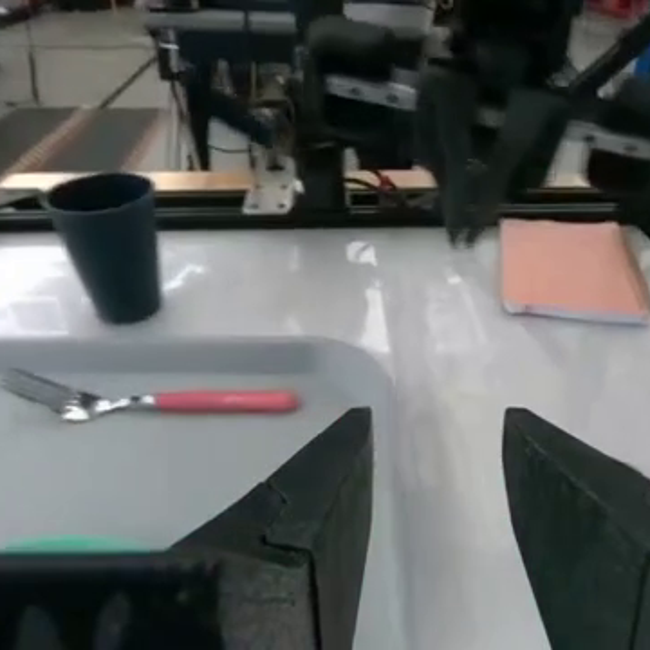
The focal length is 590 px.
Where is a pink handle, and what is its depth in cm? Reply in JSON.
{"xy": [190, 399], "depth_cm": 41.1}
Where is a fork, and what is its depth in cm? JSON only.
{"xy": [78, 405], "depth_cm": 40.6}
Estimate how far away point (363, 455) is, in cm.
8.6
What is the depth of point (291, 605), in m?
0.050
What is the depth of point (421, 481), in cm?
37.6
